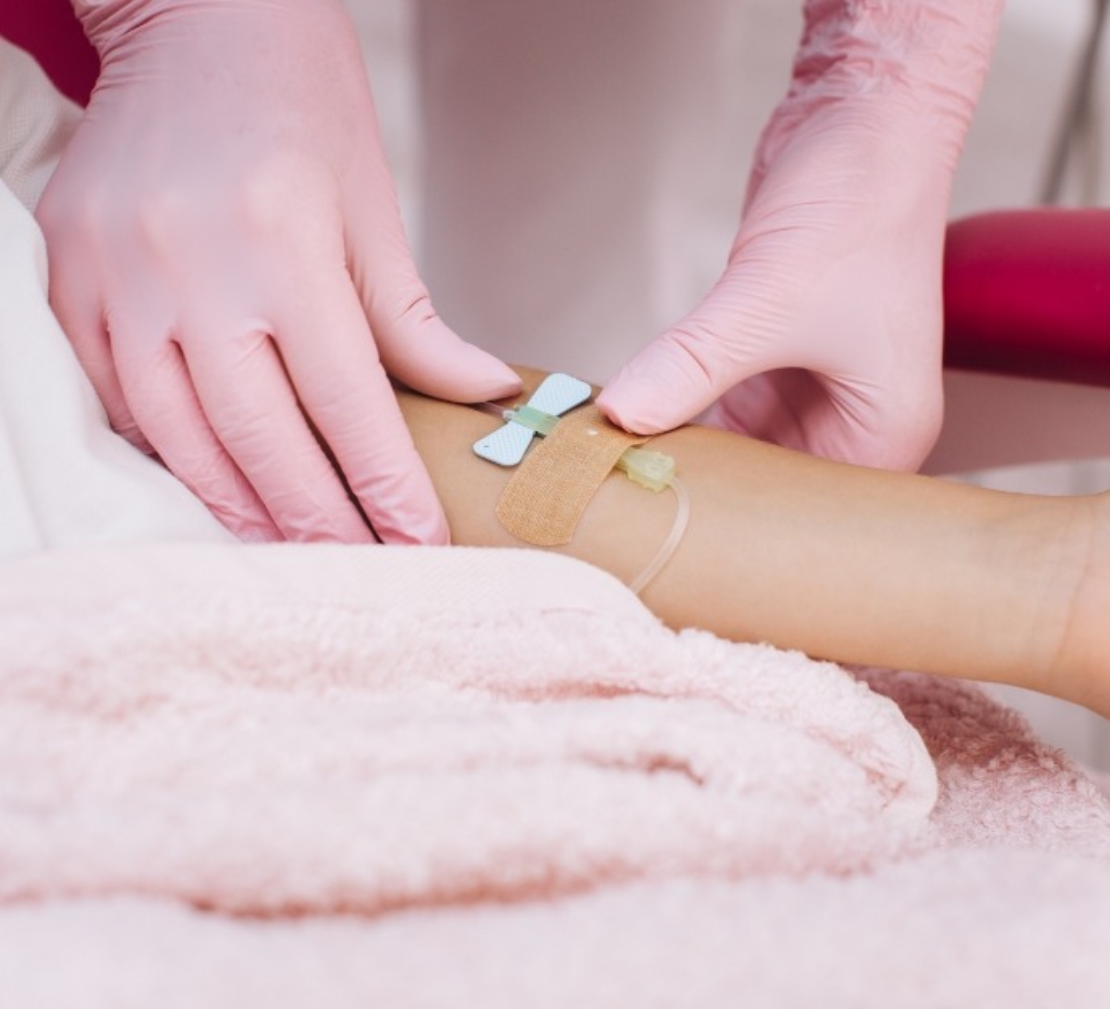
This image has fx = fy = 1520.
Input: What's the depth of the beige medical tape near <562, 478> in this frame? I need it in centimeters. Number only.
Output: 43.4
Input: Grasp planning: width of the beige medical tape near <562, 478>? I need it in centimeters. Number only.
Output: 2.2
